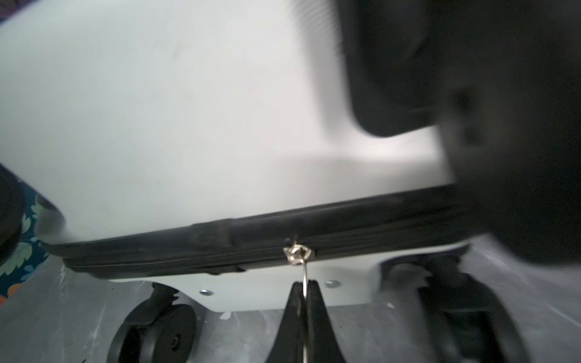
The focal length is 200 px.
Estimate, in the real 3D scene, the distance from pixel column 257, row 213 to pixel column 70, row 127. Report lengths in inches. A rough figure will do. Digits only. 3
At what distance from the camera does pixel column 257, row 213 appear? Report lengths in inches. A rough figure will do. Digits only. 4
Distance from camera to pixel column 106, row 285: does it exceed 29 inches? (Y/N) N.
Quick check: how far is pixel column 182, row 246 from pixel column 106, row 285? Report lengths in inches. A rough figure will do. Digits only. 14
Please determine whether pixel column 364, row 347 is closer to the camera than pixel column 302, row 173. (Y/N) N.
